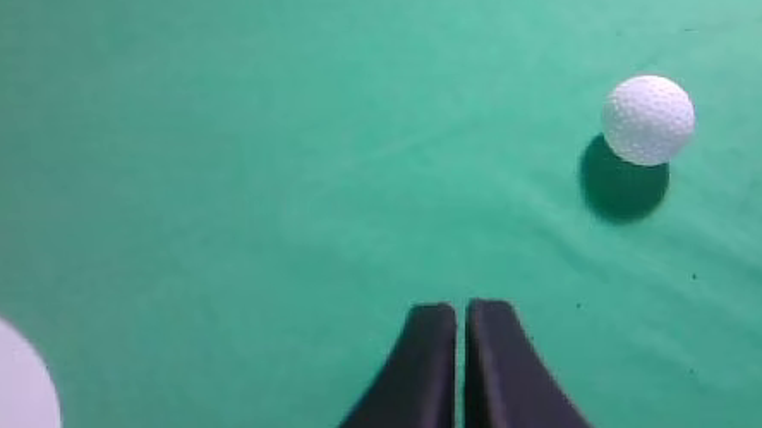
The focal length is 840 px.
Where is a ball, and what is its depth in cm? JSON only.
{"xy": [647, 109], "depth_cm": 34.9}
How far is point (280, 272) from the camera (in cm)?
33.8
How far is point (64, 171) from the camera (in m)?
0.355
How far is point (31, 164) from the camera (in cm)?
35.6
